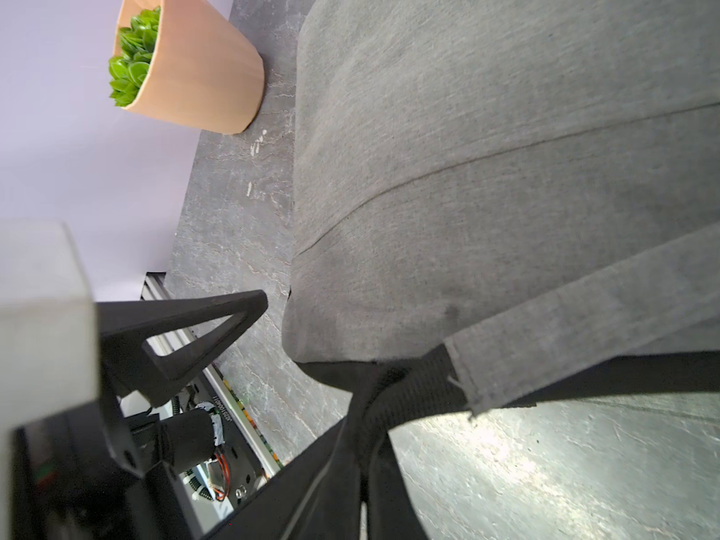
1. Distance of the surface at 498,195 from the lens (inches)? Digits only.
4.2
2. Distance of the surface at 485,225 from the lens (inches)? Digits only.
4.2
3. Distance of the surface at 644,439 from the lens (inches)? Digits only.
6.5
